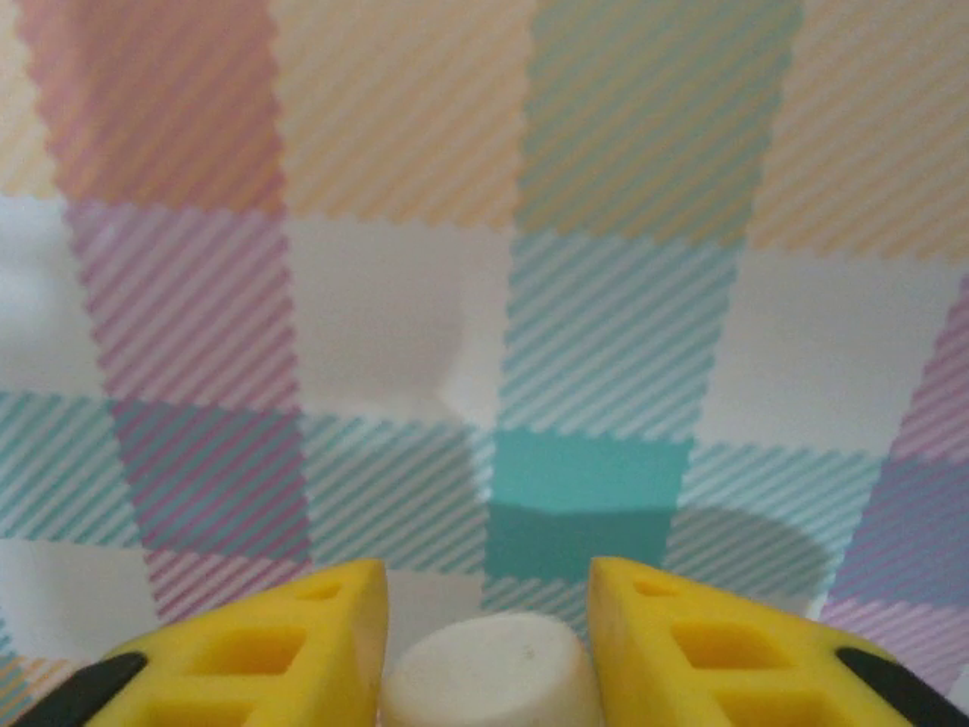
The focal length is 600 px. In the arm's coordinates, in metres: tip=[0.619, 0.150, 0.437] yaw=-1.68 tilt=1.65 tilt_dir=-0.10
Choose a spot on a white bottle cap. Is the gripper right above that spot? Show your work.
White bottle cap: pixel (488, 673)
Going straight down, the gripper lands at: (484, 614)
Offset right in the picture ≈ 0.000 m
Offset up in the picture ≈ -0.011 m
Picture right, in the arm's axes = (cos(yaw), sin(yaw)) = (cos(-1.68), sin(-1.68)) = (-0.109, -0.994)
Picture up, in the arm's axes = (-sin(yaw), cos(yaw)) = (0.994, -0.109)
Move = offset right × picture right + offset up × picture up = 0.000 × (-0.109, -0.994) + (-0.011) × (0.994, -0.109) = (-0.011, 0.001) m
Target = tip + move = (0.619, 0.150) + (-0.011, 0.001) = (0.608, 0.151) m
Length of the move = √((-0.011)² + 0.001²) = 0.011 m
Lined up (within 0.02 m)? 0.011 < 0.02, so yes
